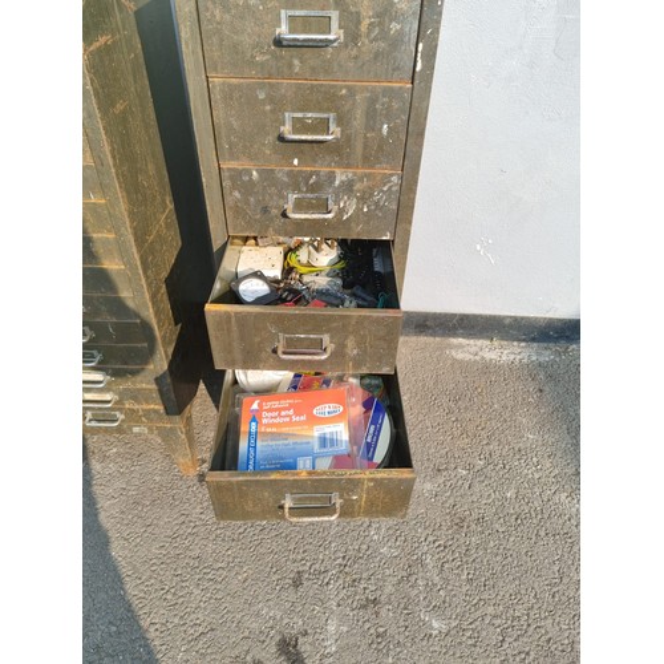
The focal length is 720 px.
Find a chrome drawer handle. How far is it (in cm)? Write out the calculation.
Pixel: (306, 36)
Edge pixels: (278, 28), (343, 31)
Size in the image = √((343 - 278)² + (31 - 28)²) = 65 px
Real size ≈ 8.3 cm
Depth = focal length × real size / size in the image = 720 × 8.3 / 65 = 91.9 cm
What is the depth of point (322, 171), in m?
1.029
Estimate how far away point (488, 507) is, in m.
1.313
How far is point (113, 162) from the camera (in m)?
0.983
